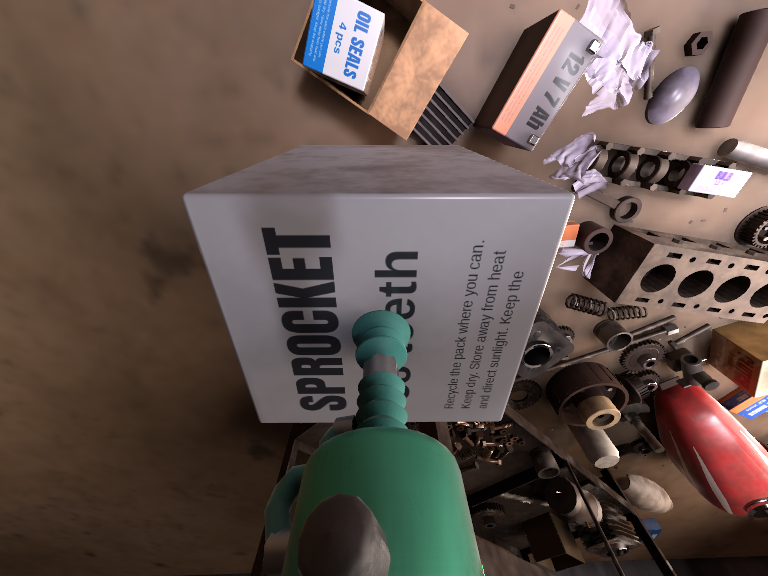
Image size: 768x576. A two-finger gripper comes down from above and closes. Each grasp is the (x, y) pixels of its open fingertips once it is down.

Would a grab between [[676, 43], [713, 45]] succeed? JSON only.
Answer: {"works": true}

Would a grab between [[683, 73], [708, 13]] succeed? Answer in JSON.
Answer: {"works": false, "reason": "blocked"}

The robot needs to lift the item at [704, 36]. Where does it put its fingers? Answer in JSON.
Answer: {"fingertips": [[682, 60], [708, 27]]}

